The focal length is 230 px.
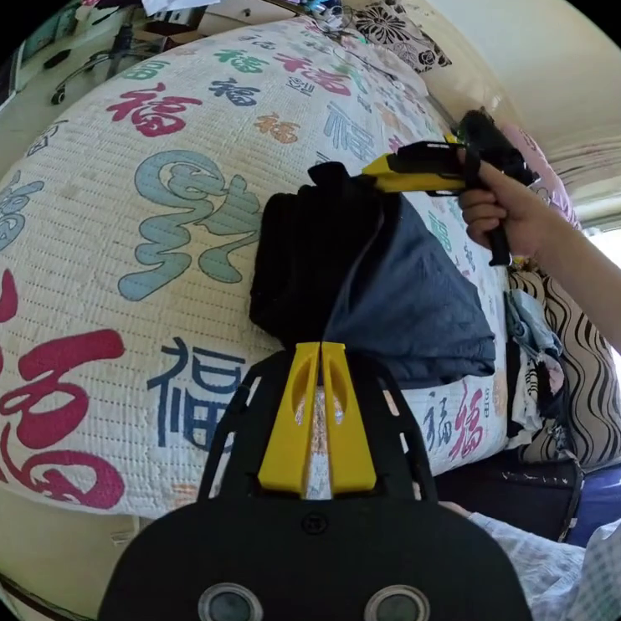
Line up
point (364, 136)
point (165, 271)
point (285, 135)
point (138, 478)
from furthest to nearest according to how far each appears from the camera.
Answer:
point (364, 136) > point (285, 135) > point (165, 271) > point (138, 478)

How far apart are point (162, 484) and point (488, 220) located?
37.5cm

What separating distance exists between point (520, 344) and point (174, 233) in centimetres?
105.4

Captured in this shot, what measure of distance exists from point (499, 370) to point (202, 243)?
79.4 centimetres

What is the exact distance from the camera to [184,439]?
13.6cm

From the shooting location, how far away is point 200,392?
15.2 cm

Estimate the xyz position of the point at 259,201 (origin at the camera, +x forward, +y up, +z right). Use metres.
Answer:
(0.227, 0.113, -0.053)

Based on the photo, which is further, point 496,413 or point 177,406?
point 496,413

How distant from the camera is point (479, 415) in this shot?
42.0 centimetres

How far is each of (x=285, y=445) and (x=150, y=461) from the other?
13.0 cm

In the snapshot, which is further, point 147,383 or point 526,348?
point 526,348

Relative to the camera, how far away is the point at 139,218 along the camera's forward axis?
0.159 meters

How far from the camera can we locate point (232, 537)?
0.118ft

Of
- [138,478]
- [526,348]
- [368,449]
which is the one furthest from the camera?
[526,348]

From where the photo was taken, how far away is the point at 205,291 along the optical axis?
7.02 inches

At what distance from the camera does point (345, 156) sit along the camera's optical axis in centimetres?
32.8

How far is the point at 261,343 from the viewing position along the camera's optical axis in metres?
0.192

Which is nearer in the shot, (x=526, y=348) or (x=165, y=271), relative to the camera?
(x=165, y=271)

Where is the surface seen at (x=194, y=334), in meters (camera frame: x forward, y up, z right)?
(0.165, -0.016, -0.088)

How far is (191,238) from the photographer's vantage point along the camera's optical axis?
18.3 centimetres

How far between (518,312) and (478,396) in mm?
571

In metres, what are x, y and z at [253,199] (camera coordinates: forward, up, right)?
(0.224, 0.114, -0.058)

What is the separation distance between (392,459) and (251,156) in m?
0.297
